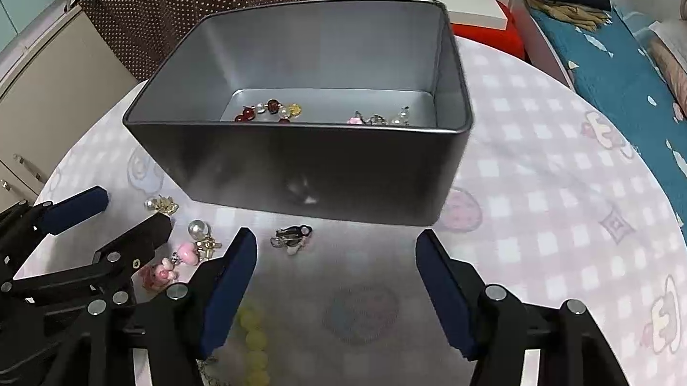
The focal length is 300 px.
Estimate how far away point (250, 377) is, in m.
0.099
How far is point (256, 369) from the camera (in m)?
0.101
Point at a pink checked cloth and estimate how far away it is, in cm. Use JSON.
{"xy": [553, 230], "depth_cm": 12.2}
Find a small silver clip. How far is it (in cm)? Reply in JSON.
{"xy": [291, 236], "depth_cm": 13.9}
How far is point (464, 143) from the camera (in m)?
0.089
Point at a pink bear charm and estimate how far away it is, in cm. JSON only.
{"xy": [158, 273], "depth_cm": 13.1}
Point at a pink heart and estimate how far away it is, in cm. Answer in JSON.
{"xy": [187, 255], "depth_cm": 13.3}
